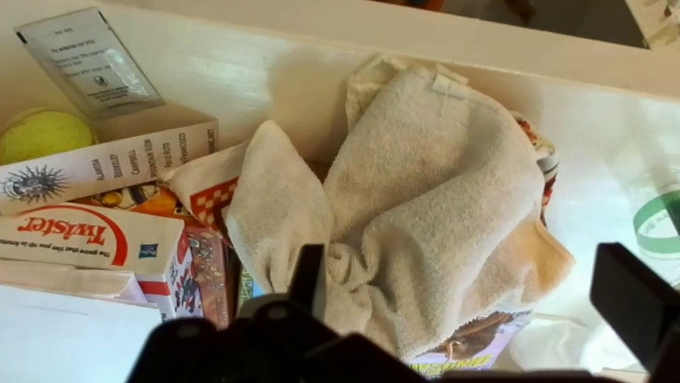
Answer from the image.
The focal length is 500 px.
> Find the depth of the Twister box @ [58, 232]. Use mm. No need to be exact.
359 millimetres
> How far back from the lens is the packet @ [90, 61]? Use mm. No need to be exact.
343 millimetres
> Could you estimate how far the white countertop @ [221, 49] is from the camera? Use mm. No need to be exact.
329 millimetres
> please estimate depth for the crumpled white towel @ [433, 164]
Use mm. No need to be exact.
322 millimetres
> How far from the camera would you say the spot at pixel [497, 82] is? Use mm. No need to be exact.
330 millimetres
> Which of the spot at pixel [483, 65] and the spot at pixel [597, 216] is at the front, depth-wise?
The spot at pixel [483, 65]
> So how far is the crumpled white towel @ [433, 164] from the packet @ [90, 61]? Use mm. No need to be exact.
237 millimetres
